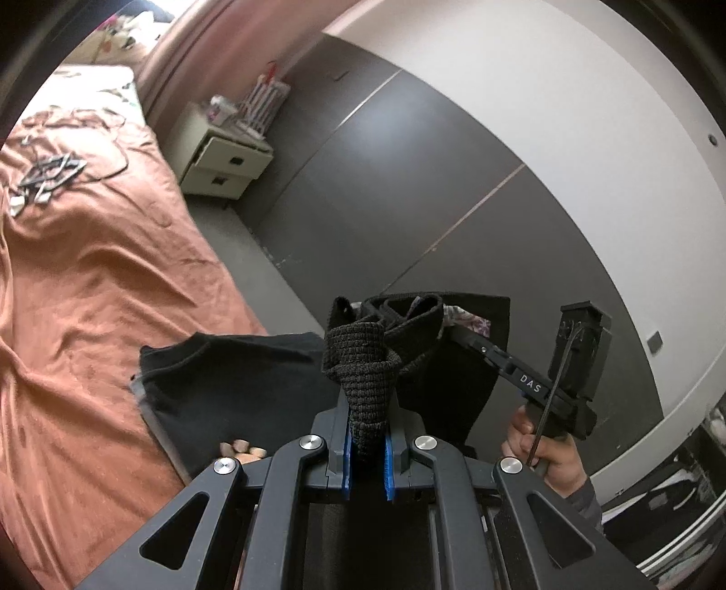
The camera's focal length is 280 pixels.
hey which is further back, pixel column 130, row 328 or pixel column 503, row 396 pixel column 503, row 396
How far back from the lens is the point @ column 363, row 359 in m? Number only. 0.090
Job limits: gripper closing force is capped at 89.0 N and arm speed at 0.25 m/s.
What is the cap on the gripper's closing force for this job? The gripper's closing force is capped at 89.0 N.
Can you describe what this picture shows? A gripper holds dark, textured fabric beside a bed, while a hand on the right holds another black gripper device.
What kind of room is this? A bedroom
